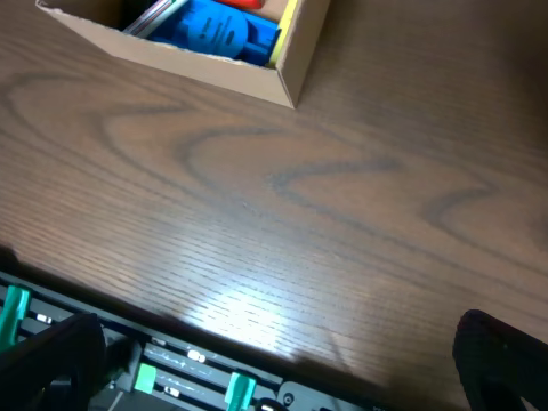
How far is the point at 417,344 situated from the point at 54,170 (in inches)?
15.18

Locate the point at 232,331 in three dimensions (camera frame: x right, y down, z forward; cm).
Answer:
(-3.9, 11.8, 34.8)

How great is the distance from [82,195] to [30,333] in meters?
0.145

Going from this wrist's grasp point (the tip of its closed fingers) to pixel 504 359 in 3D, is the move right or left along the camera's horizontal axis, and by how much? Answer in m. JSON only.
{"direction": "right", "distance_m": 0.046}

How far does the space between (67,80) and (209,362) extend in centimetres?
30.8

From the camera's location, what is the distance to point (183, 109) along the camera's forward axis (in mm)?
353

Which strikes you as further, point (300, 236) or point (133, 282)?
point (133, 282)

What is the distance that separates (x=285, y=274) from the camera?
0.340 meters

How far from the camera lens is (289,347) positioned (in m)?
0.340

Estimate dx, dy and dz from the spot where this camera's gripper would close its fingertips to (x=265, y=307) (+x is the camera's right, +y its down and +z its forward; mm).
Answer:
(-8, 60, 248)

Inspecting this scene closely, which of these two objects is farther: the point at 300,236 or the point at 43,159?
the point at 43,159

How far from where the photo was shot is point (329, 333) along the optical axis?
1.097 ft

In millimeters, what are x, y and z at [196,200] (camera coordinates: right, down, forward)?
(-73, -5, 352)

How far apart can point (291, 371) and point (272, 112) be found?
239 millimetres

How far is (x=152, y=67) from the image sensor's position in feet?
1.172

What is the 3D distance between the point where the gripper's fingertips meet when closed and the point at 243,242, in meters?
0.252

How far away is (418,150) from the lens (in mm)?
322

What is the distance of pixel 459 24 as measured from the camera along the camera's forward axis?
1.038 feet

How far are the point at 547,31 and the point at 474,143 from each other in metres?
0.110

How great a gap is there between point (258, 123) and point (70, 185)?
0.659ft

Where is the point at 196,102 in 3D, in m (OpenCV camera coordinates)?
(-0.073, -0.098, 0.351)

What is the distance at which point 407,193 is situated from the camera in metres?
0.324

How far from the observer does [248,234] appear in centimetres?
34.5

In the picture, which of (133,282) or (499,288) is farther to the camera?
(133,282)

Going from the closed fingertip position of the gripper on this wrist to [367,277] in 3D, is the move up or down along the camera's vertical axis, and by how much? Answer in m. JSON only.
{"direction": "down", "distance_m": 0.030}
